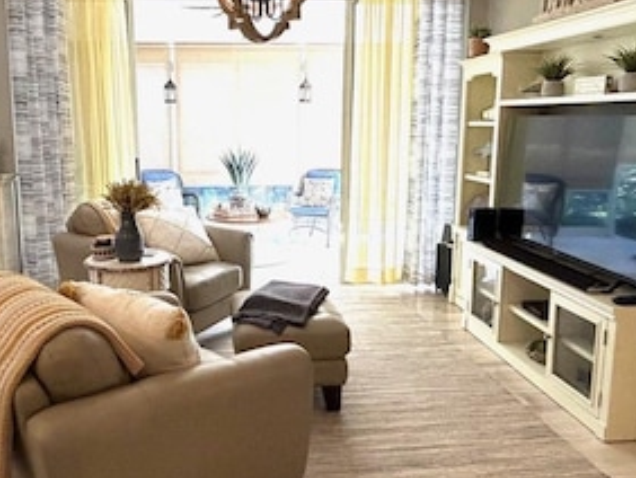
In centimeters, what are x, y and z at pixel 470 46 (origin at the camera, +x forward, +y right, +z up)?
(421, 103, 136)

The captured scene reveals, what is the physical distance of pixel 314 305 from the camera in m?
2.89

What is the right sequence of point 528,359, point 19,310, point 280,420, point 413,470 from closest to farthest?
point 19,310
point 280,420
point 413,470
point 528,359

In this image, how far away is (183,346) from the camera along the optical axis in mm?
1687

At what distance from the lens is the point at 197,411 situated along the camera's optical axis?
65.3 inches

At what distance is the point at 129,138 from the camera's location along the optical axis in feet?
14.5

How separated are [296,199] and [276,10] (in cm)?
453

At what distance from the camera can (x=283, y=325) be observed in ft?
9.12

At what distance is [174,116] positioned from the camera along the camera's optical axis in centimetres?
784

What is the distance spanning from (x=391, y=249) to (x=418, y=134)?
0.97 meters

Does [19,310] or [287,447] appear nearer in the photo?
[19,310]

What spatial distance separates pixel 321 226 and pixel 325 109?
188 centimetres

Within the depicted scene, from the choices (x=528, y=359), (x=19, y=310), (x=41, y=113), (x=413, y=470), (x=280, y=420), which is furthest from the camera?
(x=41, y=113)

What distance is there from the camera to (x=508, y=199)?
3851 mm

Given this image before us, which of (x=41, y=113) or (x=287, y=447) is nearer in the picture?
(x=287, y=447)

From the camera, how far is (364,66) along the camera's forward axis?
4.65m

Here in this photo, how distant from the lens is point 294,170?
8250mm

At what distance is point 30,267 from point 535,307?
11.9 feet

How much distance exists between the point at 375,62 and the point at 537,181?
176 cm

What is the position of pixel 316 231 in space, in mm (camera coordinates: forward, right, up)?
(7271, -60, 114)

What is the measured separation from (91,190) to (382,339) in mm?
2457

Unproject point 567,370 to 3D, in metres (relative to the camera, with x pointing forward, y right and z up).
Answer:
(3.14, 1.22, -0.65)
